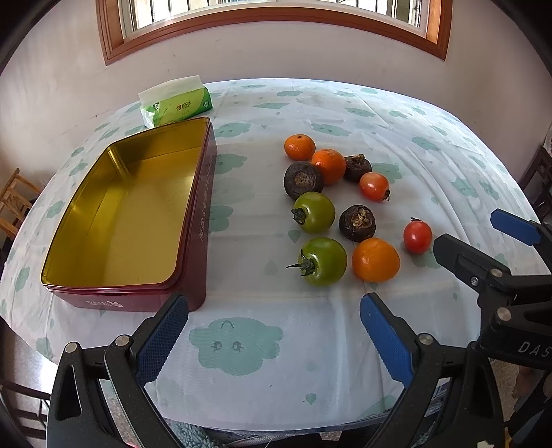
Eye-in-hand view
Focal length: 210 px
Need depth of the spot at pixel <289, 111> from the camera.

35.3 centimeters

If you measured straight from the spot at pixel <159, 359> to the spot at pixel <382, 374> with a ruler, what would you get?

14.6 centimeters

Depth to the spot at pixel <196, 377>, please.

12.0 centimeters

